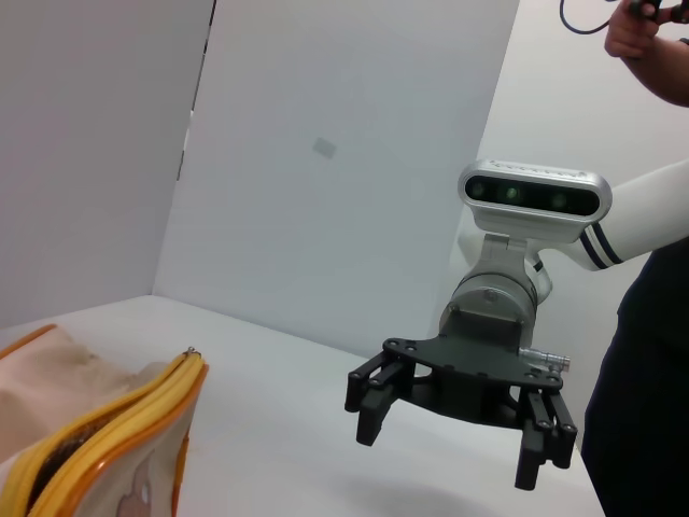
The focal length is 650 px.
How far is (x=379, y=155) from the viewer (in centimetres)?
89.3

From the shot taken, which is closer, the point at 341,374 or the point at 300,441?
the point at 300,441

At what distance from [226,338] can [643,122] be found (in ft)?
4.201

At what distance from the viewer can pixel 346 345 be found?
0.926 metres

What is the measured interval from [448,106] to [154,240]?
1.487ft

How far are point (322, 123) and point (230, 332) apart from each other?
312 mm

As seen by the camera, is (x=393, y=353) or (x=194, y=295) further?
(x=194, y=295)

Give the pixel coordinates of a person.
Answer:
(646,32)

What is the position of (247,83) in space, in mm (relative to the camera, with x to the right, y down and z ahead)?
(-127, -251, 927)

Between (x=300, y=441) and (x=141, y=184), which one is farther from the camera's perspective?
(x=141, y=184)

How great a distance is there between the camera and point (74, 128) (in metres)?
0.704

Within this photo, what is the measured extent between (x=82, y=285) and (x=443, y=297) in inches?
18.31

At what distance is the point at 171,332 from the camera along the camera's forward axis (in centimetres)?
81.1

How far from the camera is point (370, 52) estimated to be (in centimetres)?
88.1

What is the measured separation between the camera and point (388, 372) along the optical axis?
0.379 metres

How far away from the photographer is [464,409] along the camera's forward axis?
0.371 meters

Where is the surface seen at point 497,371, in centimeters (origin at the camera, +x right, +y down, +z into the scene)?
(9.0, 6.2, 37.1)

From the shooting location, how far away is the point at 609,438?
3.261ft
